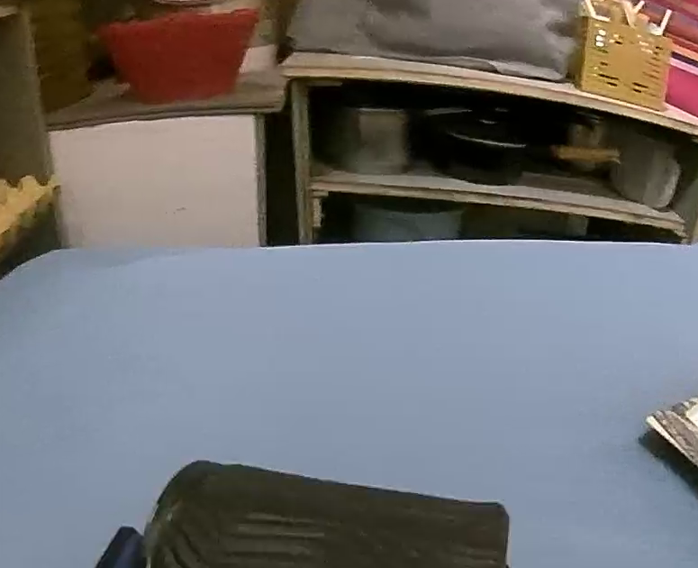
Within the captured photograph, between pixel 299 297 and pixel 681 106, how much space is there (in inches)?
50.74

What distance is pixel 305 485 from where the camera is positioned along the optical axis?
106 mm

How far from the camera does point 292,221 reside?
36.32 inches

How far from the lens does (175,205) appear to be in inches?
30.20

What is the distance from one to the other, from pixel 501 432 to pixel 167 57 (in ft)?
2.241

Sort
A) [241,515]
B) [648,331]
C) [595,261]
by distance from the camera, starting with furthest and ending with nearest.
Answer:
[595,261] > [648,331] > [241,515]

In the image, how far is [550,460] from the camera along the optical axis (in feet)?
0.720

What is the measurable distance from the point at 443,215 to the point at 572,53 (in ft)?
1.362

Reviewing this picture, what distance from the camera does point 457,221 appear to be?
109.2 centimetres

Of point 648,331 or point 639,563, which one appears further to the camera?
point 648,331

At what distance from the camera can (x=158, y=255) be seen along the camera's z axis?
357 mm

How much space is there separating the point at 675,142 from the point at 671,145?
12 mm

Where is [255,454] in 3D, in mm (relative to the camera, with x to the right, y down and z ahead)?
(-38, 69, 216)

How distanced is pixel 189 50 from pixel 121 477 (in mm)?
660

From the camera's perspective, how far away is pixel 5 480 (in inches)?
7.60

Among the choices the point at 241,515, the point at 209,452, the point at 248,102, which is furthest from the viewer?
the point at 248,102

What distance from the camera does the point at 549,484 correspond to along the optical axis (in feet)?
0.684

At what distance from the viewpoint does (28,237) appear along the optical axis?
0.656 m

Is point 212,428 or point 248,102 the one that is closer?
point 212,428

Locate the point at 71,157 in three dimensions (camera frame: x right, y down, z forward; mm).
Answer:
(-389, -197, 715)

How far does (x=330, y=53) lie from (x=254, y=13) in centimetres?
22.5

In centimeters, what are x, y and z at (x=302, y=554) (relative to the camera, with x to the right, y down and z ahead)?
(-0.8, 4.8, 9.0)
